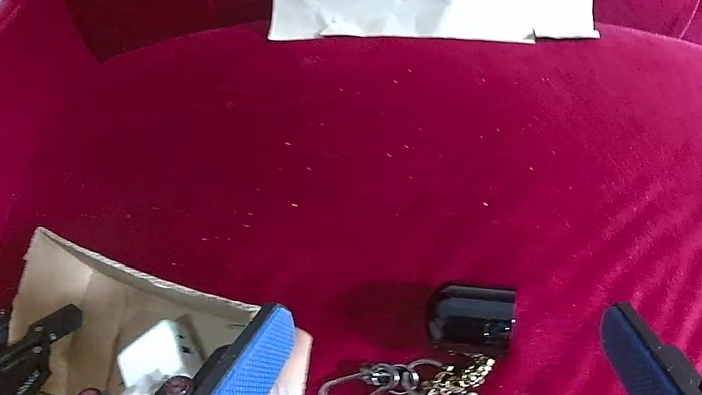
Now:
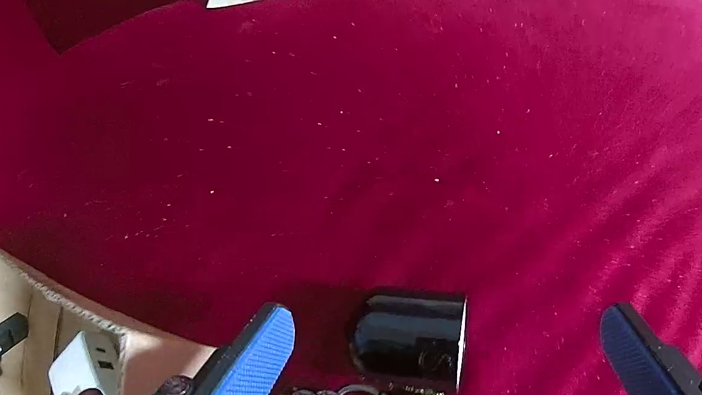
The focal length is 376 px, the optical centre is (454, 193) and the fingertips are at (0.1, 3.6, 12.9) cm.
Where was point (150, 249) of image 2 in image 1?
[230, 248]
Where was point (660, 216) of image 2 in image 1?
[653, 235]
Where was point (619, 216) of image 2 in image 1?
[621, 235]
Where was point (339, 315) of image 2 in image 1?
[413, 303]
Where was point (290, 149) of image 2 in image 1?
[362, 172]
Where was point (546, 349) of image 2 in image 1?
[567, 332]
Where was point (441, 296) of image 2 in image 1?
[497, 287]
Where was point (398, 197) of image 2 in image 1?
[453, 216]
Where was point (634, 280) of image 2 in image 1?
[633, 283]
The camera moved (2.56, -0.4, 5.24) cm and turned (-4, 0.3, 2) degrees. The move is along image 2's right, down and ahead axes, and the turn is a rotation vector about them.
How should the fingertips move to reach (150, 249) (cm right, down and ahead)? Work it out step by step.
In image 1: (230, 248)
Lens distortion: too large to triangulate
Estimated depth ≈ 15.2 cm
Right of the camera ≈ -16.5 cm
Down from the camera ≈ 3.0 cm
From the fingertips = (right, down, depth) - fingertips = (-16.5, 3.0, 15.2) - (0.1, 3.6, 12.9) = (-16.6, -0.6, 2.3) cm
Between the fingers? no
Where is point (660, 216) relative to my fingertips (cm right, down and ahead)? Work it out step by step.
In image 1: (653, 235)
Lens distortion: too large to triangulate
Estimated depth ≈ 16.6 cm
Right of the camera ≈ 10.2 cm
Down from the camera ≈ 1.1 cm
From the fingertips = (right, down, depth) - fingertips = (10.2, 1.1, 16.6) - (0.1, 3.6, 12.9) = (10.1, -2.5, 3.7) cm
Between the fingers? no
